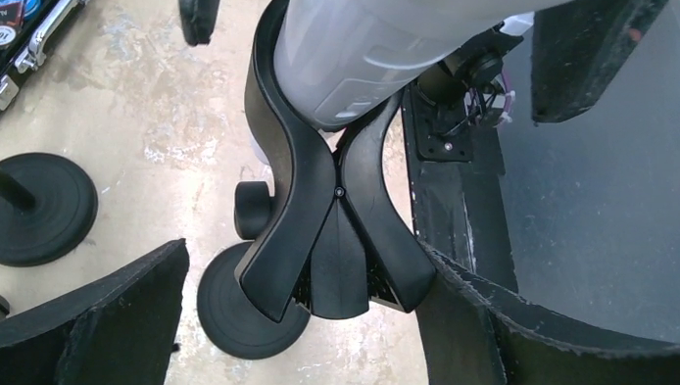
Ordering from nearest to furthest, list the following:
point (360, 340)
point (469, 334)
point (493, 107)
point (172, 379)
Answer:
point (469, 334)
point (172, 379)
point (360, 340)
point (493, 107)

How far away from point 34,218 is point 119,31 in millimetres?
236

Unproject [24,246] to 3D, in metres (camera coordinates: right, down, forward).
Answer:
(-0.280, 0.048, 0.359)

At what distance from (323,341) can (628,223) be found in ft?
1.352

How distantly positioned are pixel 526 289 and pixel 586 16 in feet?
1.459

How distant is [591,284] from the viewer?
0.496m

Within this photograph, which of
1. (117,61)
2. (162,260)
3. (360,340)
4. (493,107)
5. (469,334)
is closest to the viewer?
(469,334)

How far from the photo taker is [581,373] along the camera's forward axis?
2.24 inches

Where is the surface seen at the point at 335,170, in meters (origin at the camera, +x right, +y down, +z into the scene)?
(-0.001, -0.006, 0.114)

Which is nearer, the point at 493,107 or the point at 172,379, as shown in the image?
the point at 172,379

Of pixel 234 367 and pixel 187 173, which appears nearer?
pixel 234 367

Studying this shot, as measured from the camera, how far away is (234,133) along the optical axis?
0.462 m

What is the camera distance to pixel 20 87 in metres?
0.412

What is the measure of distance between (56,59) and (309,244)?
0.476 meters

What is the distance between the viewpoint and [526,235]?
49.9cm

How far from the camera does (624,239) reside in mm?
531

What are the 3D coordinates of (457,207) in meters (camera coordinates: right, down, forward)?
(0.134, 0.017, 0.492)

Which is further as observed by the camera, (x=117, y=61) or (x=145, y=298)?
(x=117, y=61)

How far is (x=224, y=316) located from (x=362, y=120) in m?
0.320

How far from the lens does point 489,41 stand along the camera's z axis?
1.342 ft

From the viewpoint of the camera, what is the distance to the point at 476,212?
1.620 feet

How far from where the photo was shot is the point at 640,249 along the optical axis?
20.88 inches

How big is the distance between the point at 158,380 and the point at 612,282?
536 mm
